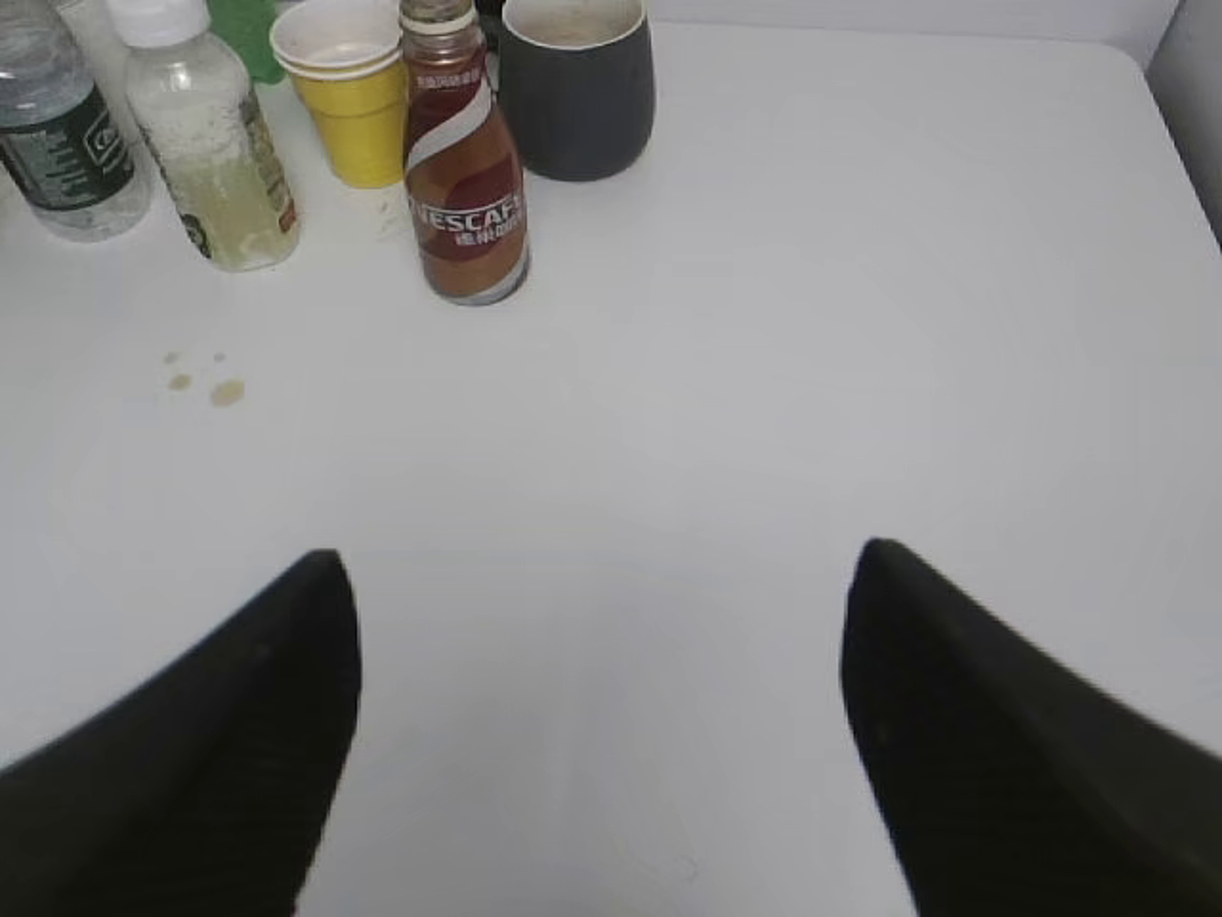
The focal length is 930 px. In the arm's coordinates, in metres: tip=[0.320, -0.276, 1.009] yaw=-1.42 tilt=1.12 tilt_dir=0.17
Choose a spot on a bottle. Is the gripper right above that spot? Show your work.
Bottle: at (464, 167)
Spot straight below the gripper: below the picture
Offset right in the picture ≈ -0.061 m
Offset up in the picture ≈ 0.295 m
Picture right, in the arm's axes = (cos(yaw), sin(yaw)) = (cos(-1.42), sin(-1.42)) = (0.150, -0.989)
Picture up, in the arm's axes = (-sin(yaw), cos(yaw)) = (0.989, 0.150)
Move = offset right · picture right + offset up · picture up = -0.061 · (0.150, -0.989) + 0.295 · (0.989, 0.150) = (0.283, 0.105) m
New position = tip + move = (0.320, -0.276) + (0.283, 0.105) = (0.603, -0.171) m
Length of the move = √(0.283² + 0.105²) = 0.302 m
Lined up (within 0.02 m)? 0.302 ≥ 0.02, so no
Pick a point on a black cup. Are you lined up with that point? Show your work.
Black cup: at (579, 100)
Spot straight below the gripper: below the picture
Offset right in the picture ≈ -0.012 m
Offset up in the picture ≈ 0.387 m
Picture right, in the arm's axes = (cos(yaw), sin(yaw)) = (cos(-1.42), sin(-1.42)) = (0.150, -0.989)
Picture up, in the arm's axes = (-sin(yaw), cos(yaw)) = (0.989, 0.150)
Move = offset right · picture right + offset up · picture up = -0.012 · (0.150, -0.989) + 0.387 · (0.989, 0.150) = (0.381, 0.070) m
New position = tip + move = (0.320, -0.276) + (0.381, 0.070) = (0.701, -0.206) m
Length of the move = √(0.381² + 0.070²) = 0.387 m
Lined up (within 0.02 m)? 0.387 ≥ 0.02, so no
